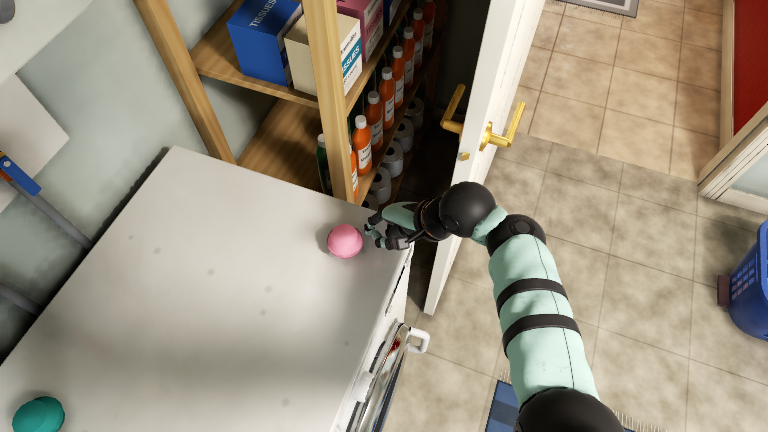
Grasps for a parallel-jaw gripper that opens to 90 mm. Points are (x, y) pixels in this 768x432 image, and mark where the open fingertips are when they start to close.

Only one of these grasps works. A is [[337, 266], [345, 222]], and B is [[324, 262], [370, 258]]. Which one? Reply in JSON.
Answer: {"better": "A", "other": "slips"}

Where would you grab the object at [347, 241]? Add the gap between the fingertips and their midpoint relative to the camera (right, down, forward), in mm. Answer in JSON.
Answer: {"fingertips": [[322, 247], [368, 240]], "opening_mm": 85, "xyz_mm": [-70, 51, 864]}

